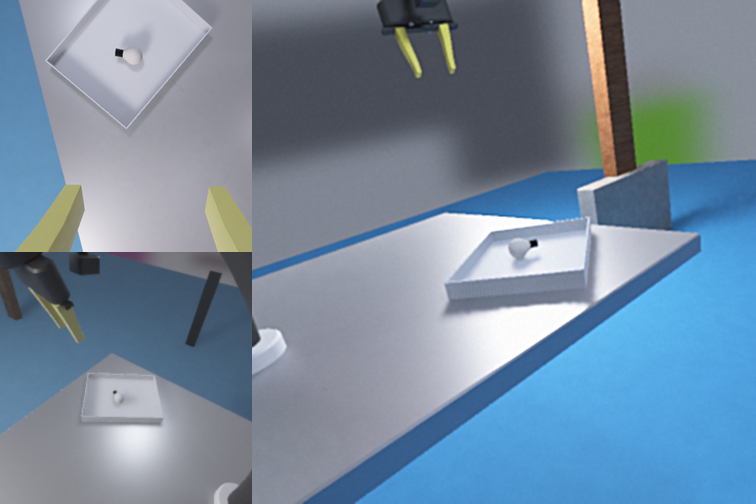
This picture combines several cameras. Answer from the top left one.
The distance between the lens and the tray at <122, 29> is 38.1 centimeters.
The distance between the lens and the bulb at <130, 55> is 35.2 centimeters.
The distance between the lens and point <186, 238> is 39.0 centimeters.
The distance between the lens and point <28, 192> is 116.1 centimeters.
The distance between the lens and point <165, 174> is 38.8 centimeters.
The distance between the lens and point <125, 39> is 38.1 centimeters.
